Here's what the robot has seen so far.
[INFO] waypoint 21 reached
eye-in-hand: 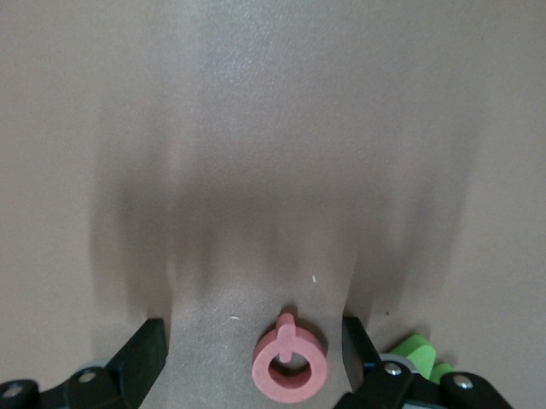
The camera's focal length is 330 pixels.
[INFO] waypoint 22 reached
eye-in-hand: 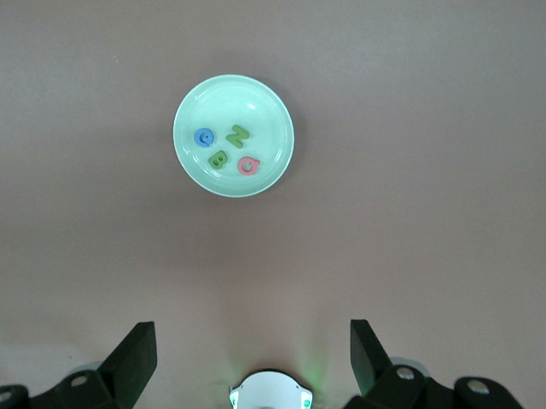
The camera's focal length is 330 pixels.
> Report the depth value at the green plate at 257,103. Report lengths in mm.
536 millimetres
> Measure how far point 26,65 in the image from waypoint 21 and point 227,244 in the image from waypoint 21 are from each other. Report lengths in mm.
102 millimetres
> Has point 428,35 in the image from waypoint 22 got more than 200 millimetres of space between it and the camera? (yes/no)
Yes
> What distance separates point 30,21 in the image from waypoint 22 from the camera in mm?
518 millimetres
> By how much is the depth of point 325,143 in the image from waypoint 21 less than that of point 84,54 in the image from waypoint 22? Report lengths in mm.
398 millimetres
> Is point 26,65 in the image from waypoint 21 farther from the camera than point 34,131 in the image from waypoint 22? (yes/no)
No
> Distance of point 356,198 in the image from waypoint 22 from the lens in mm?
585 millimetres
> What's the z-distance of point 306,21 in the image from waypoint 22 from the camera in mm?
495 millimetres
